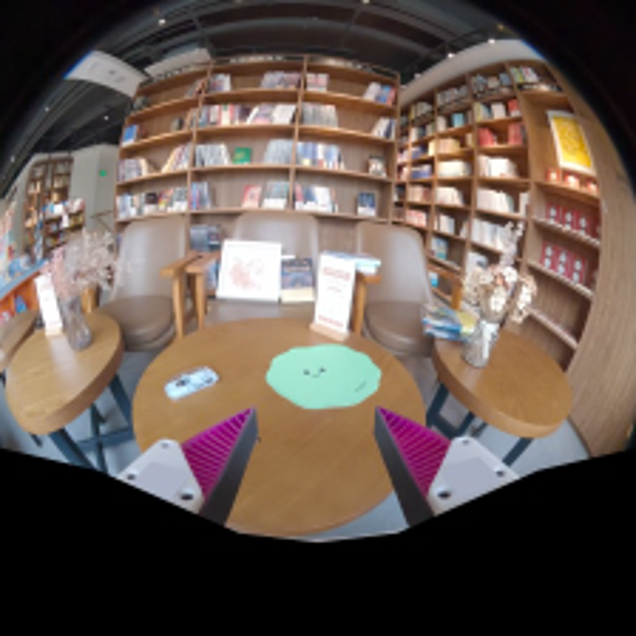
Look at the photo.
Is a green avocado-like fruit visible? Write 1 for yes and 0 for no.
0
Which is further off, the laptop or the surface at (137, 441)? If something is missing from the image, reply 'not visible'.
not visible
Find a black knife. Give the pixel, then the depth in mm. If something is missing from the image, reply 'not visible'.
not visible
